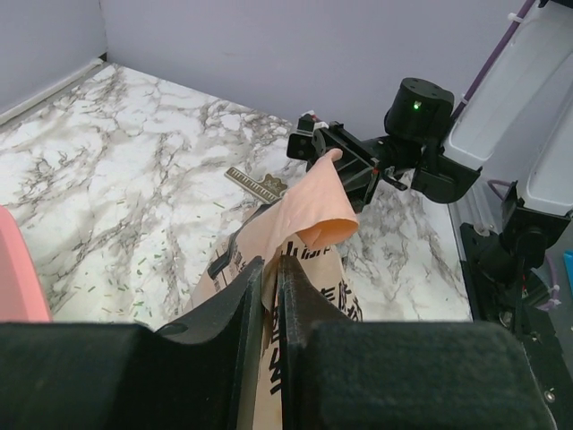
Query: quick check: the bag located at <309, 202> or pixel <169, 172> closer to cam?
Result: the bag located at <309, 202>
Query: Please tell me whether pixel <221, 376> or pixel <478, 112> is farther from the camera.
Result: pixel <478, 112>
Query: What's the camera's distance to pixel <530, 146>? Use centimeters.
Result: roughly 70.6 centimetres
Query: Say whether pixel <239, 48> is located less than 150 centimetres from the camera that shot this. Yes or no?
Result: yes
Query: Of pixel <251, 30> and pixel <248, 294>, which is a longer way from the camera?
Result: pixel <251, 30>
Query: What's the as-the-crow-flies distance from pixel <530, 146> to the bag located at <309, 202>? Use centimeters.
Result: roughly 75.4 centimetres
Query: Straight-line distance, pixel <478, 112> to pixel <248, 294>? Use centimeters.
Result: roughly 40.1 centimetres
